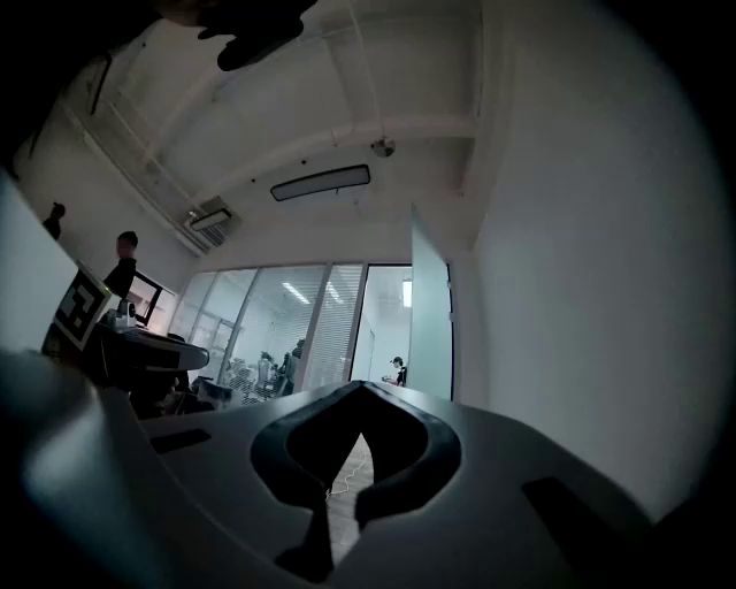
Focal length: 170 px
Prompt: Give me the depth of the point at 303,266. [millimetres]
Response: 2178 millimetres from the camera.

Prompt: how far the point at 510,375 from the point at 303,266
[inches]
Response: Roughly 92.9 inches in a straight line.

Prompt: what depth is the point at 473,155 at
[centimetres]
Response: About 165.9 centimetres from the camera.

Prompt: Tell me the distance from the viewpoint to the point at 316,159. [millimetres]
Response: That's 2125 millimetres.

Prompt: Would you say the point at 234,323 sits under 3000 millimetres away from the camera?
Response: yes

